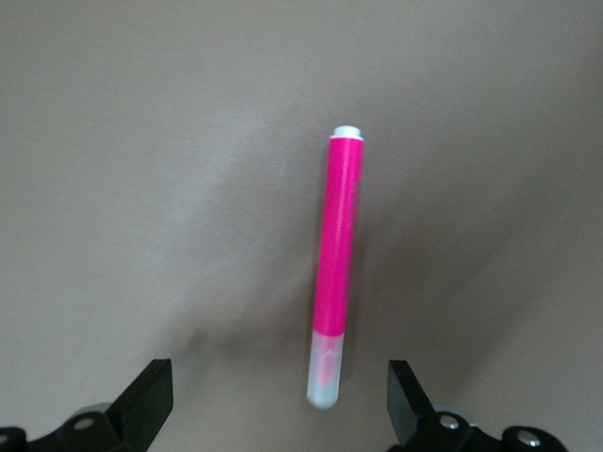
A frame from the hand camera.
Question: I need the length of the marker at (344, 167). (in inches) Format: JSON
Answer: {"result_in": 5.4}

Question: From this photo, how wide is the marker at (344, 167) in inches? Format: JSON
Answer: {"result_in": 0.6}

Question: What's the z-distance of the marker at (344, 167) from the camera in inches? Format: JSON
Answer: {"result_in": 6.4}

